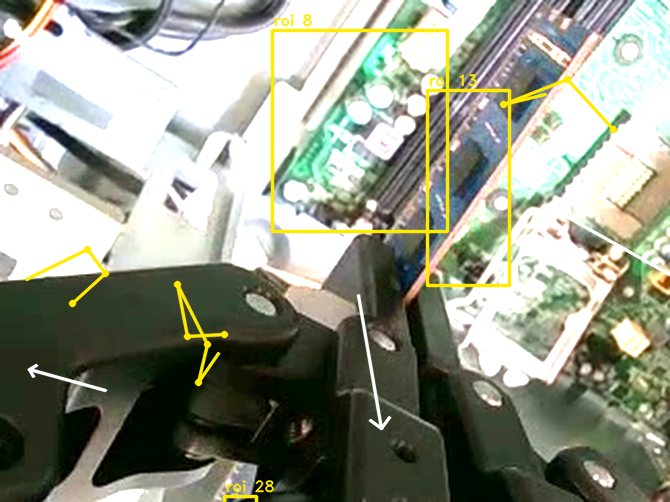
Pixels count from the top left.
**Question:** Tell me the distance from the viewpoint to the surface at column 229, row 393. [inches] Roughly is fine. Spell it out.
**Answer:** four inches

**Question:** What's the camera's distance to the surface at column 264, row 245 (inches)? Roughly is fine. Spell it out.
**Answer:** fourteen inches

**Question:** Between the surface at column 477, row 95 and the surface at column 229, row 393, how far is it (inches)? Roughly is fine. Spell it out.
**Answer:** nine inches

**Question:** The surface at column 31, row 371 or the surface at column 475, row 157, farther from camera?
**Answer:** the surface at column 475, row 157

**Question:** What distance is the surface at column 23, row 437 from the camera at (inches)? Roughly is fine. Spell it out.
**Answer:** three inches

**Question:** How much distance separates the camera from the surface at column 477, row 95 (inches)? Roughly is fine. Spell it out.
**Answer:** twelve inches

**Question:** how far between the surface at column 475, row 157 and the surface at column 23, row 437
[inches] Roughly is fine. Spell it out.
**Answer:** four inches

